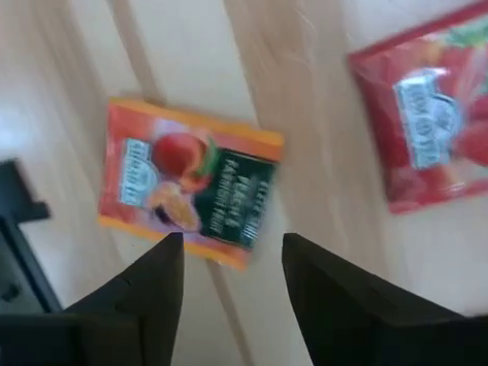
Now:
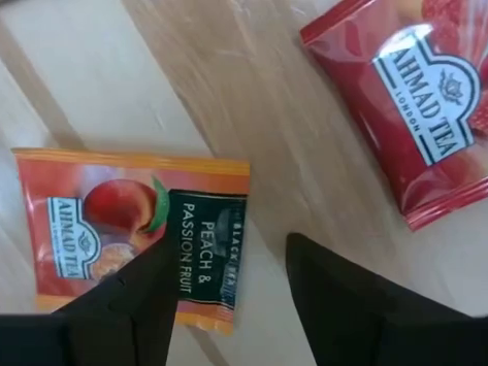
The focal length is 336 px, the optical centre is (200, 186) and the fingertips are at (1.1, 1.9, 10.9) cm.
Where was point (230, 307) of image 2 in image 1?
[247, 249]
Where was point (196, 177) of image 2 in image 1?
[241, 141]
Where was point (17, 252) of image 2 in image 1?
[82, 172]
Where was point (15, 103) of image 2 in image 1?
[119, 61]
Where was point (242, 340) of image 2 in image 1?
[251, 277]
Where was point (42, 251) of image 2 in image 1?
[108, 176]
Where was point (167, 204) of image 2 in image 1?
[214, 158]
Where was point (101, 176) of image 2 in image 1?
[170, 129]
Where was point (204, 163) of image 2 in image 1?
[251, 131]
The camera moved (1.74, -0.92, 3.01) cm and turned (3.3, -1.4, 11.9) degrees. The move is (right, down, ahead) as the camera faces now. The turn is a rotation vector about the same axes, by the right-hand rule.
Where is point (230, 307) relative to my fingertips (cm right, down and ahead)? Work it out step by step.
In image 1: (247, 249)
Lens distortion: small
Corrected for the turn = (247, 249) rotated by (-3.3, 1.4, -11.9) degrees = (270, 257)
Parallax in y = 257 - 307 = -50 px
Pixels from centre = 257 - 186 = 71 px
Depth = (focal length * move down - pixels from centre * move ahead) / parallax = (336 * (-0.92) - 71 * 3.01) / (-50) = (-309.12 - 213.71) / (-50) = -522.83 / (-50) = 10.5 cm
Right of the camera = (x - centre x) * depth / focal length = (230 - 200) * 10.5 / 336 = 0.9 cm
Down from the camera = (y - centre y) * depth / focal length = (307 - 186) * 10.5 / 336 = 3.8 cm
Offset = (right, down, depth) - fingertips = (0.9, 3.8, 10.5) - (1.1, 1.9, 10.9) = (-0.2, 1.9, -0.4) cm
Is that point where the fingertips would close? maybe
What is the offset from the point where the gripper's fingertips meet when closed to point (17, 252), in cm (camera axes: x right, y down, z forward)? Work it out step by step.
In image 1: (82, 172)
Lens distortion: small
Corrected for the turn = (82, 172) rotated by (-3.3, 1.4, -11.9) degrees = (93, 215)
Parallax in x = 93 - 17 = 76 px
Pixels from centre = 93 - 200 = -107 px
Depth = (focal length * move right - pixels from centre * move ahead) / parallax = (336 * 1.74 - (-107) * 3.01) / 76 = (584.64 - (-322.07)) / 76 = 906.71 / 76 = 11.9 cm
Right of the camera = (x - centre x) * depth / focal length = (17 - 200) * 11.9 / 336 = -6.5 cm
Down from the camera = (y - centre y) * depth / focal length = (252 - 186) * 11.9 / 336 = 2.3 cm
Offset = (right, down, depth) - fingertips = (-6.5, 2.3, 11.9) - (1.1, 1.9, 10.9) = (-7.6, 0.4, 1.0) cm
Is that point where the fingertips would close? no
